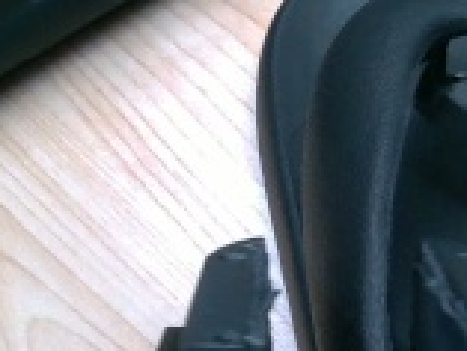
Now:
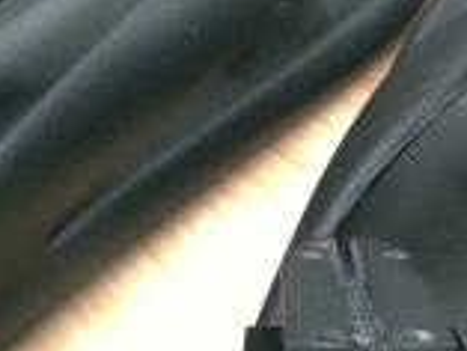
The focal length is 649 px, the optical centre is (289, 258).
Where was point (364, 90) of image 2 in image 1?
out of view
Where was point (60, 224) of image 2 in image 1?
out of view
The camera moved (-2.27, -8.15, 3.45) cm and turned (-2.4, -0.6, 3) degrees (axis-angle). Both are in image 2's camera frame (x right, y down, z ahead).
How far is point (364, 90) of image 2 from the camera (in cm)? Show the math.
In image 1: out of view, so can't triangulate
Depth ≈ 19.8 cm
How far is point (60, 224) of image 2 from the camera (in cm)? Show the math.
In image 1: out of view, so can't triangulate
Depth ≈ 16.3 cm
